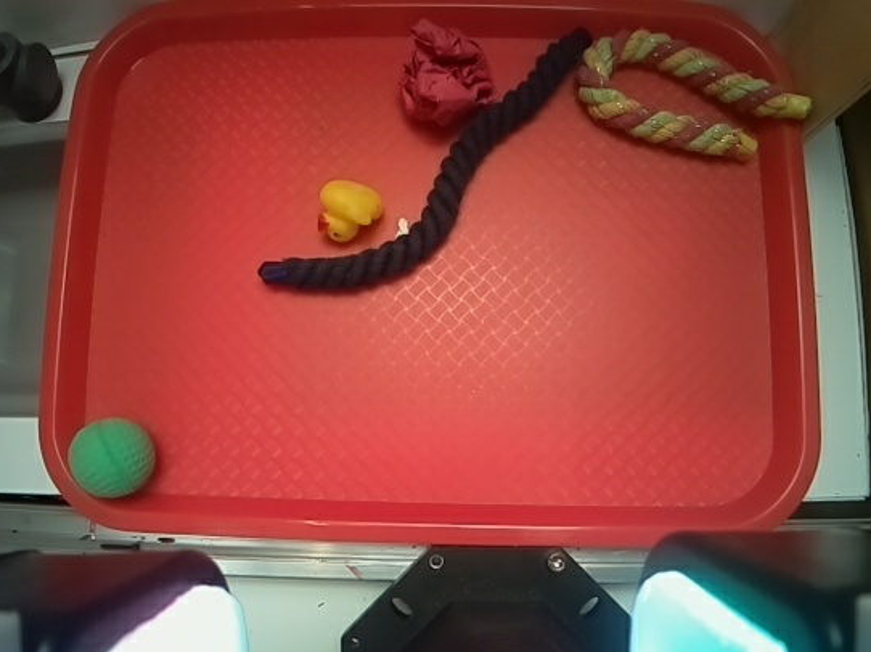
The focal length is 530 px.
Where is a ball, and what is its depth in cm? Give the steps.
Pixel: (113, 456)
Endpoints: (68, 458), (155, 458)
Span in pixels = 155 − 68 = 87 px
Actual span ≈ 4.5 cm
Depth = focal length × actual span / span in pixels = 530 × 4.5 / 87 = 27.4 cm
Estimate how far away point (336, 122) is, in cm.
30.9
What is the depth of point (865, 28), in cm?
22.7
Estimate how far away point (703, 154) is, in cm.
29.9
